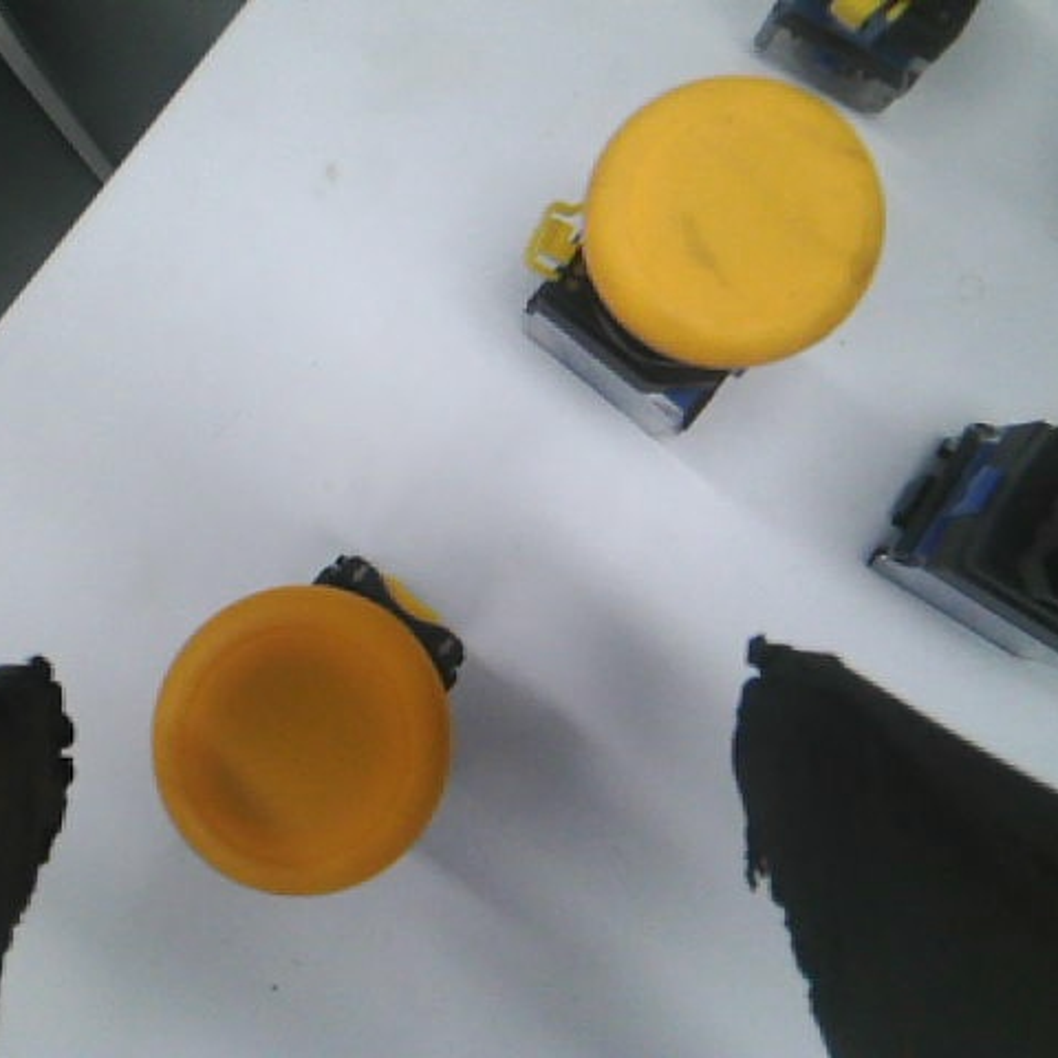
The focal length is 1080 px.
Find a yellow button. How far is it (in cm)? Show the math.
Pixel: (303, 739)
Opposite edges: (194, 633), (427, 825)
Size in the image = √((427 − 194)² + (825 − 633)²) = 302 px
Real size ≈ 3.8 cm
Depth = focal length × real size / size in the image = 1080 × 3.8 / 302 = 13.6 cm
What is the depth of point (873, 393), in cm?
21.0
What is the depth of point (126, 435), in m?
0.216
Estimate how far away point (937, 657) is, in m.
0.206
